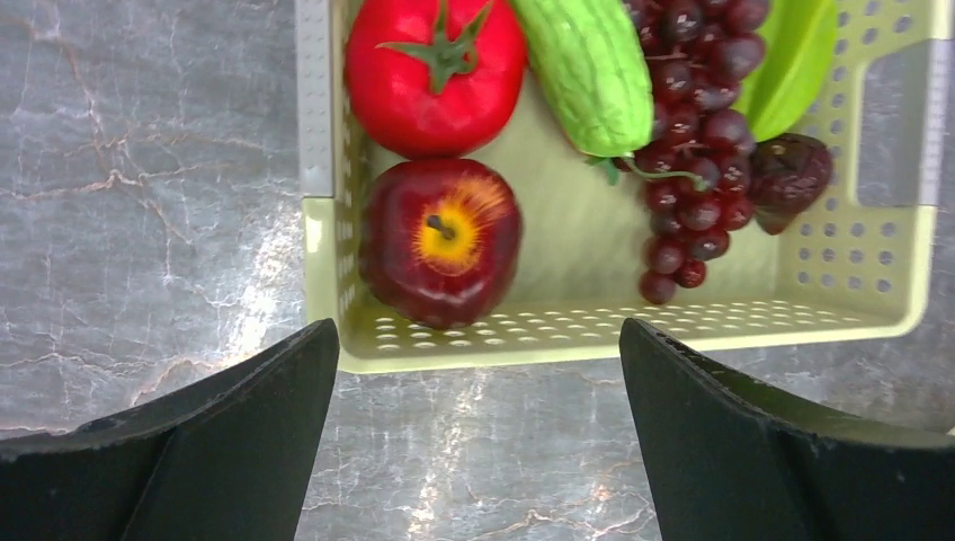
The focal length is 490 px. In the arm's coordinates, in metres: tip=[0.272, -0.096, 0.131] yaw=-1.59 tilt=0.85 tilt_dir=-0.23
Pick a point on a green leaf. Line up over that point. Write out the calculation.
Green leaf: pixel (794, 62)
Going straight down, the gripper lands at: (454, 314)
Error right in the picture ≈ 0.181 m
Error up in the picture ≈ 0.119 m
Picture right, in the arm's axes = (cos(yaw), sin(yaw)) = (cos(-1.59), sin(-1.59)) = (-0.019, -1.000)
Picture up, in the arm's axes = (-sin(yaw), cos(yaw)) = (1.000, -0.019)
Move = error right · picture right + error up · picture up = 0.181 · (-0.019, -1.000) + 0.119 · (1.000, -0.019) = (0.116, -0.183) m
Goal = tip + move = (0.272, -0.096) + (0.116, -0.183) = (0.388, -0.279) m
Distance to move = √(0.116² + (-0.183)²) = 0.217 m
Lined up already (within 0.02 m)? 0.217 ≥ 0.02, so no
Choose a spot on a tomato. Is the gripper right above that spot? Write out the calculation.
Tomato: pixel (434, 70)
Going straight down, the gripper lands at: (454, 314)
Error right in the picture ≈ -0.006 m
Error up in the picture ≈ 0.096 m
Picture right, in the arm's axes = (cos(yaw), sin(yaw)) = (cos(-1.59), sin(-1.59)) = (-0.019, -1.000)
Picture up, in the arm's axes = (-sin(yaw), cos(yaw)) = (1.000, -0.019)
Move = error right · picture right + error up · picture up = -0.006 · (-0.019, -1.000) + 0.096 · (1.000, -0.019) = (0.096, 0.004) m
Goal = tip + move = (0.272, -0.096) + (0.096, 0.004) = (0.368, -0.092) m
Distance to move = √(0.096² + 0.004²) = 0.096 m
Lined up (within 0.02 m)? 0.096 ≥ 0.02, so no
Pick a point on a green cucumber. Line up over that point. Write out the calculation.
Green cucumber: pixel (586, 68)
Going straight down, the gripper lands at: (454, 314)
Error right in the picture ≈ 0.055 m
Error up in the picture ≈ 0.098 m
Picture right, in the arm's axes = (cos(yaw), sin(yaw)) = (cos(-1.59), sin(-1.59)) = (-0.019, -1.000)
Picture up, in the arm's axes = (-sin(yaw), cos(yaw)) = (1.000, -0.019)
Move = error right · picture right + error up · picture up = 0.055 · (-0.019, -1.000) + 0.098 · (1.000, -0.019) = (0.097, -0.057) m
Goal = tip + move = (0.272, -0.096) + (0.097, -0.057) = (0.369, -0.153) m
Distance to move = √(0.097² + (-0.057)²) = 0.113 m
Lined up already (within 0.02 m)? 0.113 ≥ 0.02, so no
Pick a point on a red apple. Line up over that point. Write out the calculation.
Red apple: pixel (439, 242)
Going straight down, the gripper lands at: (454, 314)
Error right in the picture ≈ -0.006 m
Error up in the picture ≈ 0.027 m
Picture right, in the arm's axes = (cos(yaw), sin(yaw)) = (cos(-1.59), sin(-1.59)) = (-0.019, -1.000)
Picture up, in the arm's axes = (-sin(yaw), cos(yaw)) = (1.000, -0.019)
Move = error right · picture right + error up · picture up = -0.006 · (-0.019, -1.000) + 0.027 · (1.000, -0.019) = (0.027, 0.005) m
Goal = tip + move = (0.272, -0.096) + (0.027, 0.005) = (0.299, -0.091) m
Distance to move = √(0.027² + 0.005²) = 0.027 m
Lined up already (within 0.02 m)? 0.027 ≥ 0.02, so no
